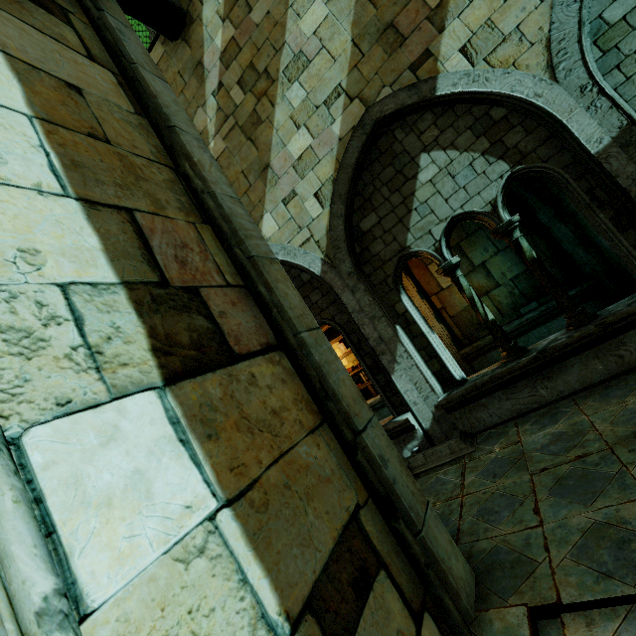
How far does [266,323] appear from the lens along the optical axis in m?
2.75

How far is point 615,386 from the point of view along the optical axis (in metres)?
4.16

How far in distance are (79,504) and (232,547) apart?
2.29 feet

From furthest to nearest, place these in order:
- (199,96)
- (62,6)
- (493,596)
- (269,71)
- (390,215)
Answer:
(199,96) > (269,71) > (390,215) > (62,6) > (493,596)

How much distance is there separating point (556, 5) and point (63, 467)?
23.1ft

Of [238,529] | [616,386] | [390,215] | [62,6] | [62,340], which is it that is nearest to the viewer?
[62,340]

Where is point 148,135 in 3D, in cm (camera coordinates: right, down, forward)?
(-162, -174, 304)

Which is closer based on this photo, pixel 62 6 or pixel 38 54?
pixel 38 54

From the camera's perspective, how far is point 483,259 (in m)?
8.27

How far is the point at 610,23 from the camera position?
413 centimetres

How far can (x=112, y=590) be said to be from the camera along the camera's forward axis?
1125mm

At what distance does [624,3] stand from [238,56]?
6.38 m

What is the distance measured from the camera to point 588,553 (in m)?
2.31

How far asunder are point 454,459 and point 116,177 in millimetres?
5365

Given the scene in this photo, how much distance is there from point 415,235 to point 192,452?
5.00 metres

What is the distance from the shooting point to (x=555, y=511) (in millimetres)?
2857

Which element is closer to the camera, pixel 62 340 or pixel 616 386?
pixel 62 340

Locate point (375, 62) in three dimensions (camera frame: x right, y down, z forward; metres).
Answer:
(0.98, -4.40, 5.46)

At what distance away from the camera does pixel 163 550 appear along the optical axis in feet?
4.27

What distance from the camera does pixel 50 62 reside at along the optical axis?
100 inches

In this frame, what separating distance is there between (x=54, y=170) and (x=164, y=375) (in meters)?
1.48

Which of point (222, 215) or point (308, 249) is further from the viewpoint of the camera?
point (308, 249)

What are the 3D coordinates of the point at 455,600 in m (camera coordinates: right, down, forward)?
(1.02, 2.10, 2.36)
